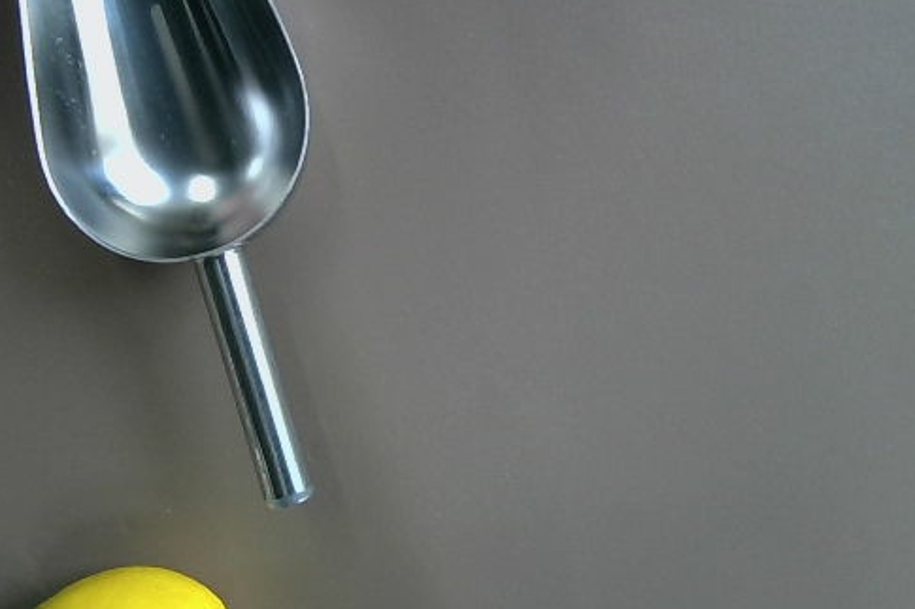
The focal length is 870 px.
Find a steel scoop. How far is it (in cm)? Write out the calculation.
Pixel: (168, 83)
Endpoints: (58, 205), (302, 166)
Size in the image = sqrt((302 - 58)**2 + (205 - 166)**2) = 247 px
Physical size ~ 8.7 cm
Depth = focal length * physical size / size in the image = 870 * 8.7 / 247 = 30.6 cm
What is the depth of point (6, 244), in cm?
35.8
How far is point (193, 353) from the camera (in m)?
0.365
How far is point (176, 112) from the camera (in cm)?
32.2
